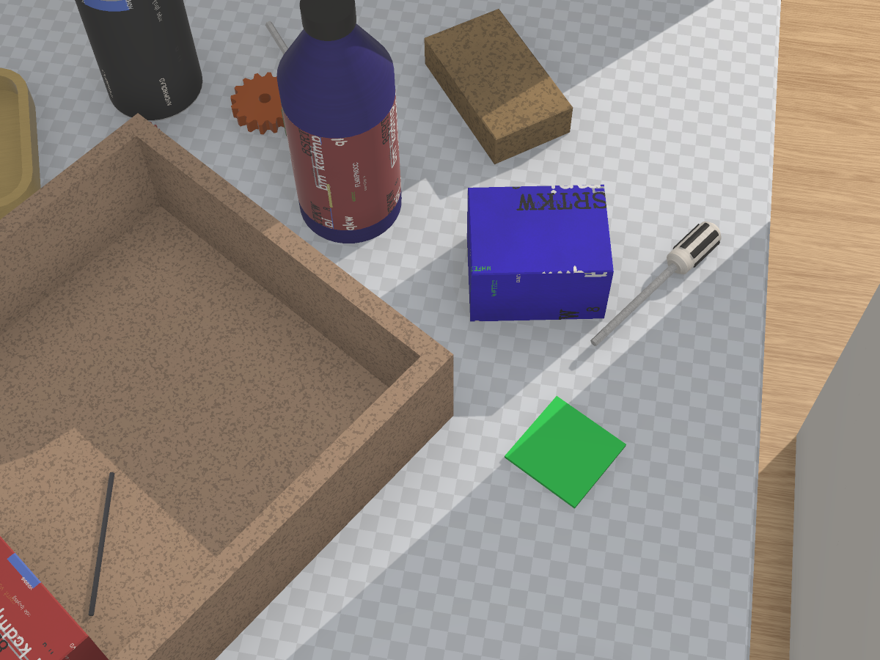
| the box located at x=538, y=253 depth | 742 millimeters. |
| the screwdriver located at x=676, y=263 depth estimate | 787 millimeters. |
| the gear located at x=258, y=104 observed depth | 861 millimeters. |
| the spot at x=276, y=584 depth estimate | 682 millimeters. |
| which farther the spot at x=319, y=501 or the spot at x=644, y=290 | The spot at x=644, y=290. |
| Euclidean distance the spot at x=644, y=290 to the box located at x=538, y=253 | 82 millimeters. |
